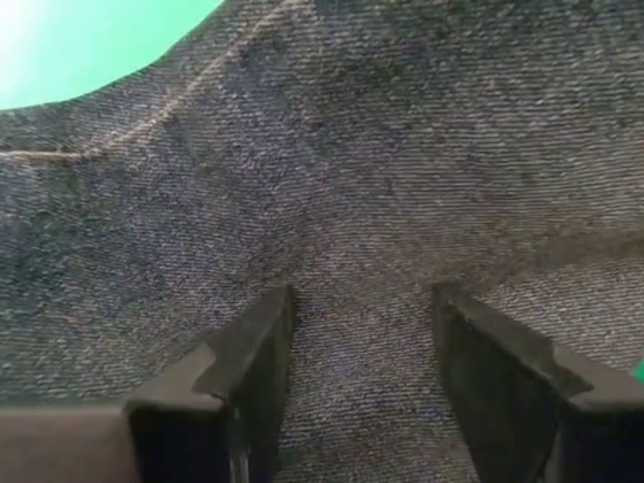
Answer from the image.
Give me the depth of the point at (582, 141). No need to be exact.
I'd estimate 10 centimeters.

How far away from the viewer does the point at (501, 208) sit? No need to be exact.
About 11 centimeters from the camera.

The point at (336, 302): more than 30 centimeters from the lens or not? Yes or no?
no

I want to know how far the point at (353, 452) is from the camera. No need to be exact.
11 centimeters, roughly.

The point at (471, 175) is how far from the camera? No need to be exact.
I'd say 10 centimeters.

